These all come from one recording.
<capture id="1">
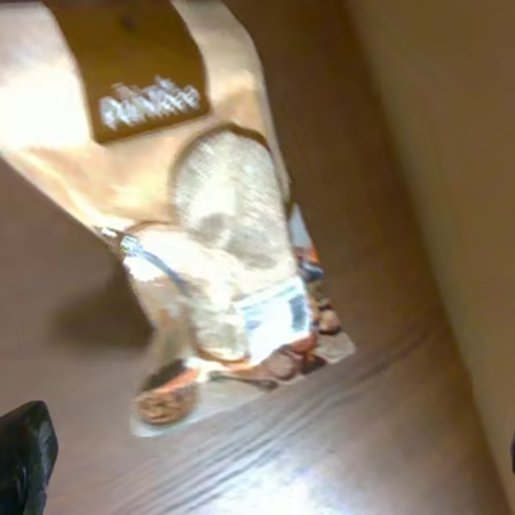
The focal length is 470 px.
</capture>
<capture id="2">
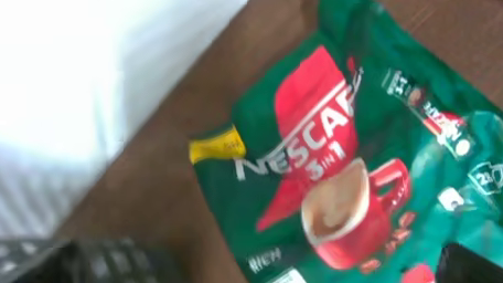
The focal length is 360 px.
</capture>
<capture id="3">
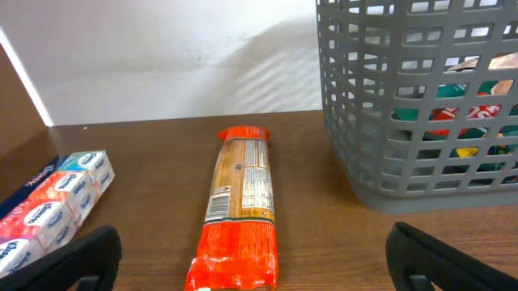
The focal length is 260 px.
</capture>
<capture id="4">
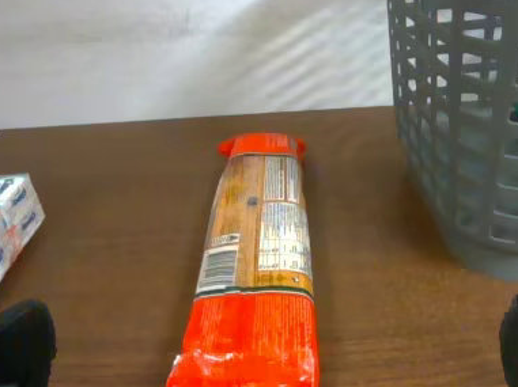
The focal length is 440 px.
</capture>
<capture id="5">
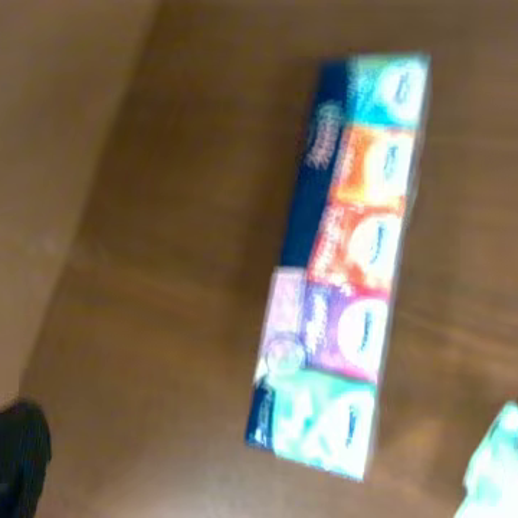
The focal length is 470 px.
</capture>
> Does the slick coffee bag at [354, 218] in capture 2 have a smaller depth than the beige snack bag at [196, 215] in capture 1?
yes
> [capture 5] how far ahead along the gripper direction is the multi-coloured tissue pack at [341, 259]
around 19.4 cm
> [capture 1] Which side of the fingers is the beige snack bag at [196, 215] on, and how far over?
left: 4.7 cm
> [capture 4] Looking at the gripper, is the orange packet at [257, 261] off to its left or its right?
left
